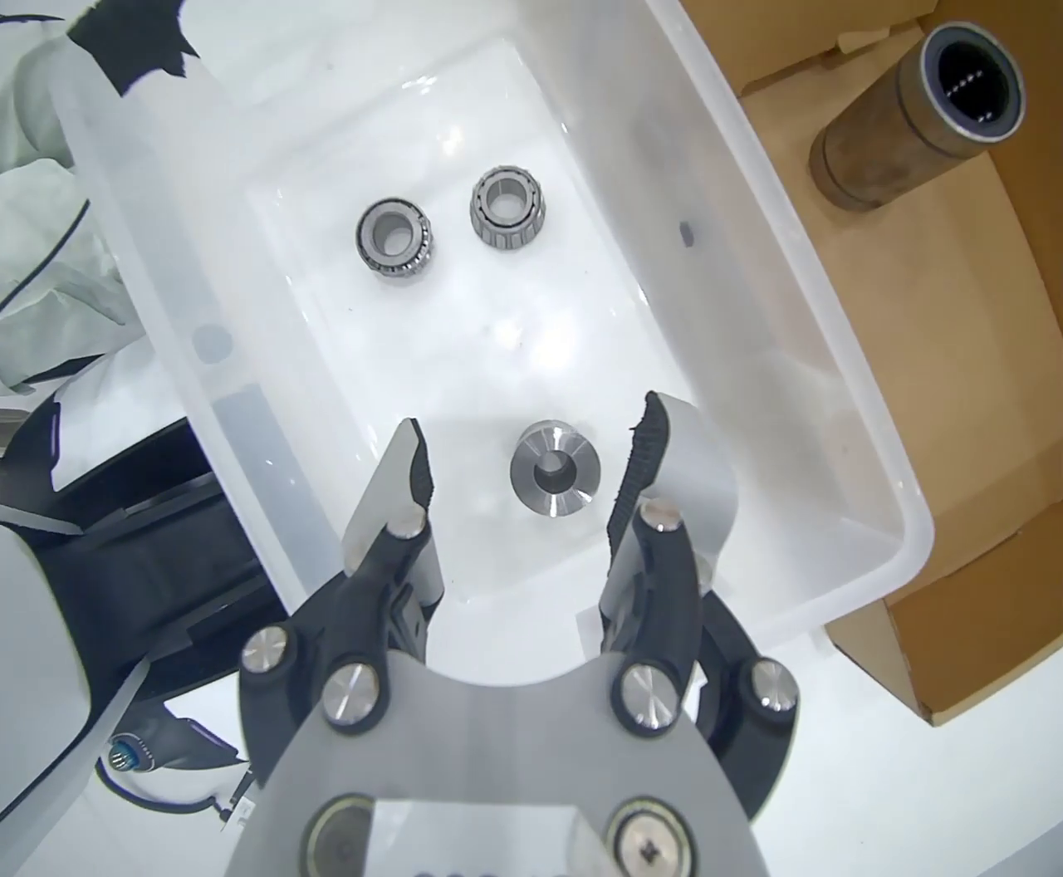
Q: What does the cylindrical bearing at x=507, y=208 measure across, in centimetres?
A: 3.7
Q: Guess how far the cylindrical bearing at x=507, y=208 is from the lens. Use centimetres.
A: 19.9
